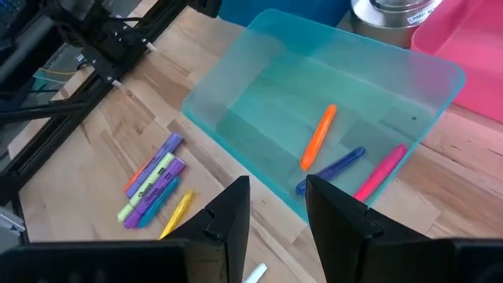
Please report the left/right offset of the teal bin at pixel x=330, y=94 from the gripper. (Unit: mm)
I'd say 84mm to the right.

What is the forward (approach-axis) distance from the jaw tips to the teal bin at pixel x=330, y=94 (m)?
About 0.232m, forward only.

